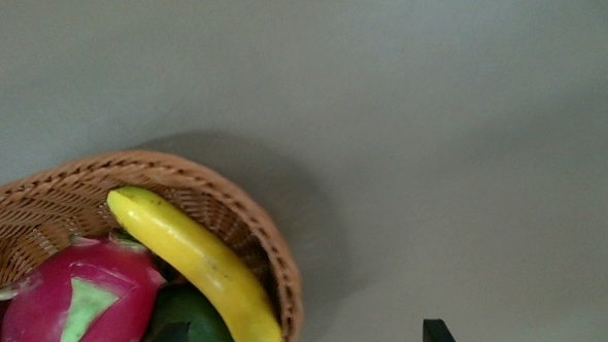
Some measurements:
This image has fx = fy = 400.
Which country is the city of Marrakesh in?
Morocco
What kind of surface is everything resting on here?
It all sits on a plain, smooth, greyish surface.
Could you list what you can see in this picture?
I can see a woven basket with a long yellow fruit that looks like a banana, a pink dragon fruit and a dark green rounded item, plus dark gripper tips at the bottom edge.
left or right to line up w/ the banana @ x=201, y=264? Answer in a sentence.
With respect to the fingers, the banana @ x=201, y=264 is located on the left.
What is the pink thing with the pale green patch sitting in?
A woven basket
